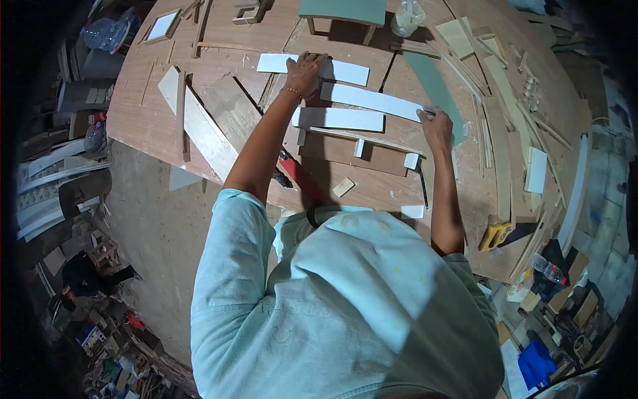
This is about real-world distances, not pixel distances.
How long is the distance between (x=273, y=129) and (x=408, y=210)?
0.370 m

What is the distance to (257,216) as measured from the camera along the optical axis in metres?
0.255

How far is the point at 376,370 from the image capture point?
13.3cm

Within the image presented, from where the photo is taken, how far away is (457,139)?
44.3cm

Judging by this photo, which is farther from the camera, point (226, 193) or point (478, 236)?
point (478, 236)

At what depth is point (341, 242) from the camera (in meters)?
0.275

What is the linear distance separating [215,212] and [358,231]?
211 mm

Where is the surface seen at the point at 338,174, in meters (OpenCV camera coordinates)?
(0.018, -0.076, 0.475)

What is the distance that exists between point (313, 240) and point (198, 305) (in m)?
0.173

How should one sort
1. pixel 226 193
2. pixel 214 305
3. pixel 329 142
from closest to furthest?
pixel 214 305
pixel 226 193
pixel 329 142

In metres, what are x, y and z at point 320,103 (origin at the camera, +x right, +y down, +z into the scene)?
(-0.021, -0.235, 0.424)

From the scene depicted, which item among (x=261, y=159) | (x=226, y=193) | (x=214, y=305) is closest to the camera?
(x=214, y=305)

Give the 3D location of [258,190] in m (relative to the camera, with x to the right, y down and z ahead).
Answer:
(-0.104, -0.024, 0.285)

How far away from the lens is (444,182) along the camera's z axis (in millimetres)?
338

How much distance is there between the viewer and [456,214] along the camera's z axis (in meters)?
0.332

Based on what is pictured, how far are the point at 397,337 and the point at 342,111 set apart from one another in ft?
1.403

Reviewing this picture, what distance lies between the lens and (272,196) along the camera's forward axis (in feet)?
1.615

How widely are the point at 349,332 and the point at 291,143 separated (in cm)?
40.9

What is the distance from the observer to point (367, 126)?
421 millimetres

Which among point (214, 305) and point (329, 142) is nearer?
point (214, 305)

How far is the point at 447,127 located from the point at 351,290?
0.347 metres

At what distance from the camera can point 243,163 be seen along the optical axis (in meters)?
0.275
